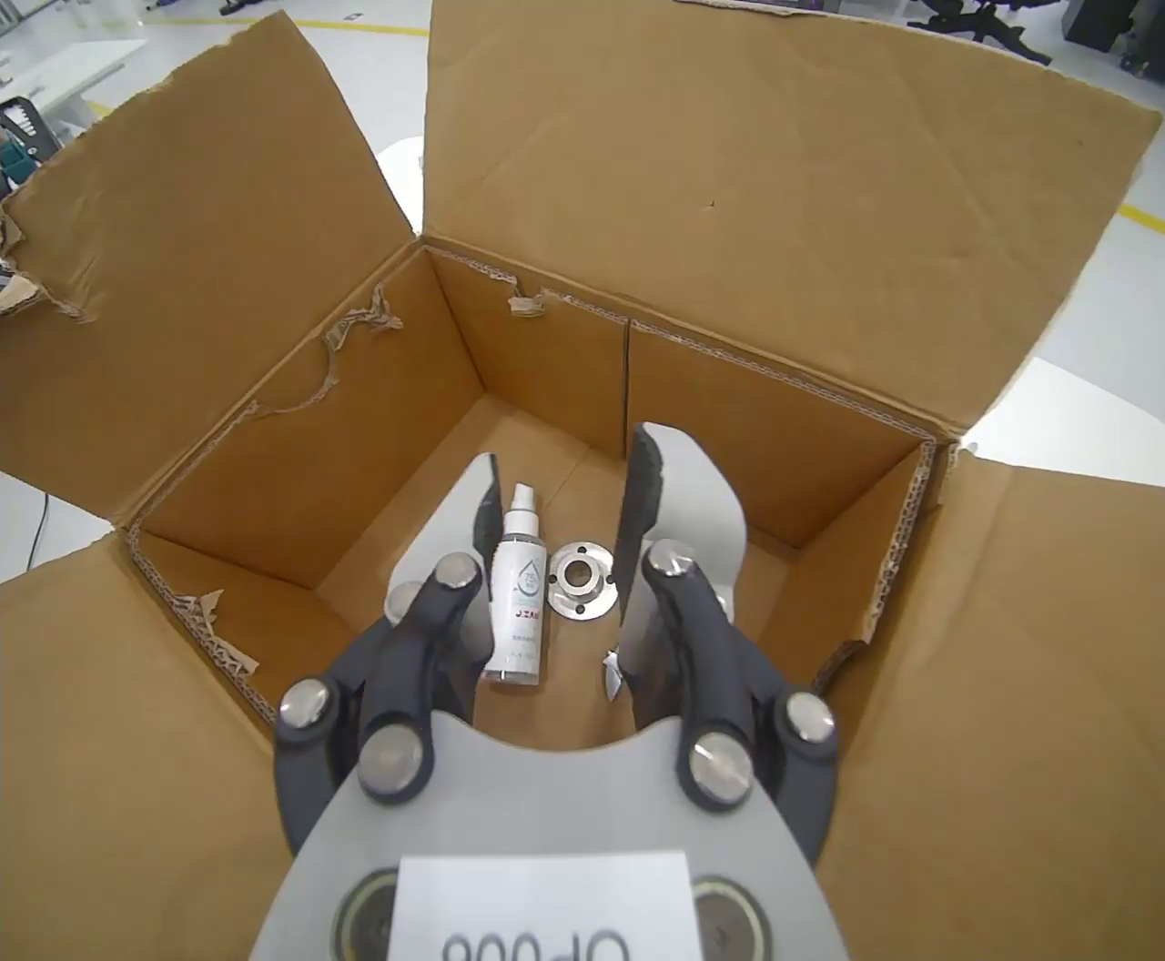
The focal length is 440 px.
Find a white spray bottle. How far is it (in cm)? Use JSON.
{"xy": [516, 591], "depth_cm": 28.2}
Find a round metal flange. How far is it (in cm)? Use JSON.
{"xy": [582, 581], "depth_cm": 30.9}
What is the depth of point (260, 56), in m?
0.171
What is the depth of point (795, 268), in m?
0.176
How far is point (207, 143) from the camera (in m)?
0.171
